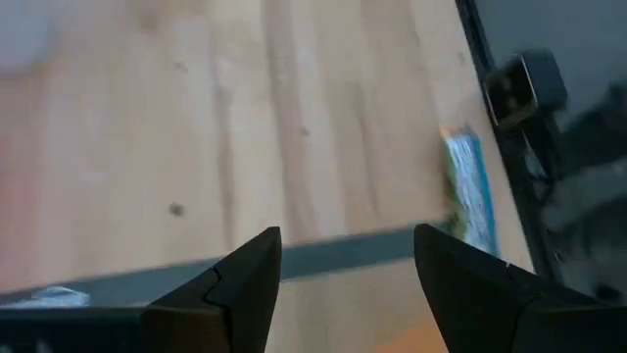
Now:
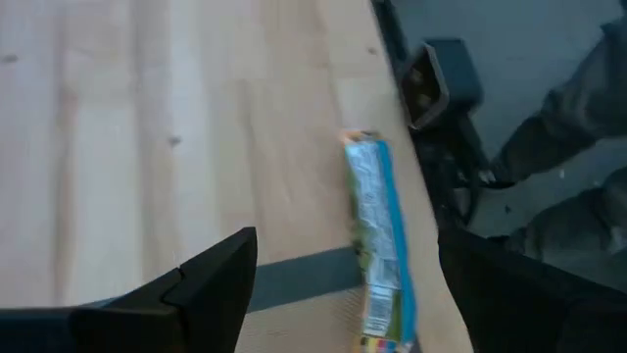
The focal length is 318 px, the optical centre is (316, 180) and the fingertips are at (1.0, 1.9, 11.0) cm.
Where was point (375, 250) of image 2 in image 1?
[469, 221]
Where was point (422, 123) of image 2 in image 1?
[509, 121]
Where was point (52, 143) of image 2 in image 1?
[215, 134]
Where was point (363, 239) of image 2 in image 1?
[459, 213]
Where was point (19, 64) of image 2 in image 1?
[186, 72]
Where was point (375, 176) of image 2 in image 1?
[468, 164]
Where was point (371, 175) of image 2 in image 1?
[465, 162]
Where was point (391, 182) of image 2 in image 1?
[482, 169]
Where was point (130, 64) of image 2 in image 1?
[267, 67]
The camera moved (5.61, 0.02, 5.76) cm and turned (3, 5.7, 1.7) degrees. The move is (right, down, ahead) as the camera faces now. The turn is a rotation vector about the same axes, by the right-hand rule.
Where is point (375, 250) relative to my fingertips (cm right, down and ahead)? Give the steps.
Same point in image 1: (469, 221)
Lens distortion: small
With the camera's turn undone = (469, 221) rotated by (-3, -5.7, -1.7) degrees = (434, 232)
Disparity in x = 434 - 375 = 59 px
Pixels from centre = 434 - 316 = 118 px
Depth = (focal length * move right - pixels from centre * move ahead) / disparity = (318 * 5.61 - 118 * 5.76) / 59 = (1783.98 - 679.68) / 59 = 1104.3 / 59 = 18.7 cm
Right of the camera = (x - centre x) * depth / focal length = (375 - 316) * 18.7 / 318 = 3.5 cm
Down from the camera = (y - centre y) * depth / focal length = (250 - 180) * 18.7 / 318 = 4.1 cm
From the fingertips = (right, down, depth) - fingertips = (3.5, 4.1, 18.7) - (1.0, 1.9, 11.0) = (2.5, 2.2, 7.7) cm
If I closed now, would that point be between the fingertips? no
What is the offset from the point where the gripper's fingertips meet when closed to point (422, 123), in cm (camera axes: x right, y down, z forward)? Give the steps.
Same point in image 1: (509, 121)
Lens distortion: small
With the camera's turn undone = (509, 121) rotated by (-3, -5.7, -1.7) degrees = (465, 136)
Disparity in x = 465 - 422 = 43 px
Pixels from centre = 465 - 316 = 149 px
Depth = (focal length * move right - pixels from centre * move ahead) / disparity = (318 * 5.61 - 149 * 5.76) / 43 = (1783.98 - 858.24) / 43 = 925.74 / 43 = 21.5 cm
Right of the camera = (x - centre x) * depth / focal length = (422 - 316) * 21.5 / 318 = 7.2 cm
Down from the camera = (y - centre y) * depth / focal length = (123 - 180) * 21.5 / 318 = -3.9 cm
From the fingertips = (right, down, depth) - fingertips = (7.2, -3.9, 21.5) - (1.0, 1.9, 11.0) = (6.2, -5.8, 10.5) cm
If I closed now, would that point be between the fingertips? no
